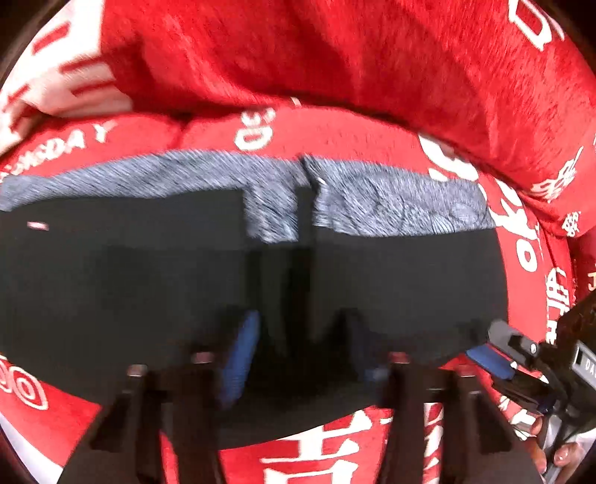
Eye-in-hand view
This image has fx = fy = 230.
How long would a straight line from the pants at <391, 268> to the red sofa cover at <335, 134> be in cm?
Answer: around 13.6 centimetres
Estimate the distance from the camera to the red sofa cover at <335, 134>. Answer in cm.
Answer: around 19.9 centimetres
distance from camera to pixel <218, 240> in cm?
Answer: around 14.3 centimetres
